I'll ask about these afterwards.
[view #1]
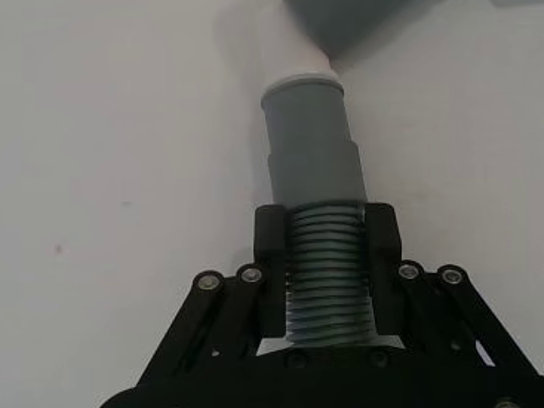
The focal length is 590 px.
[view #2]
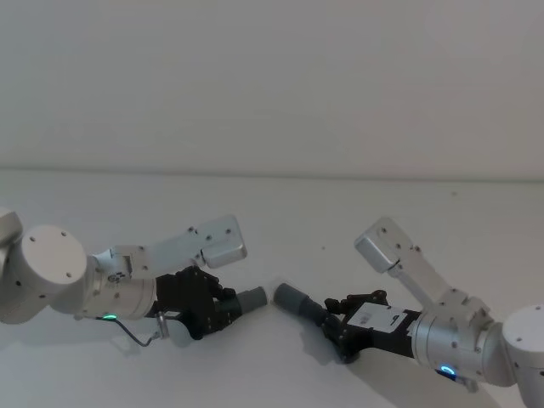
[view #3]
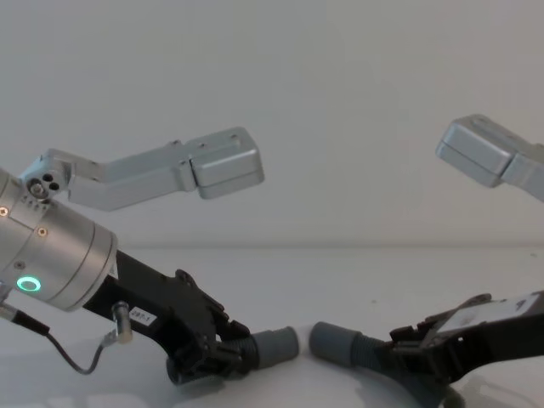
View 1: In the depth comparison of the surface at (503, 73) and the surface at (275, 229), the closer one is the surface at (275, 229).
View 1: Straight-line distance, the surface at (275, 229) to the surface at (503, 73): 94 mm.
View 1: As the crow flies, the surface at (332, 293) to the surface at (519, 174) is 71 mm.
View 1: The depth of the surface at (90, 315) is 230 mm.
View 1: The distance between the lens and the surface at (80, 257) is 237 mm.
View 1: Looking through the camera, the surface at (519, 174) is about 177 mm away.
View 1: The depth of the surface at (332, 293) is 159 mm.
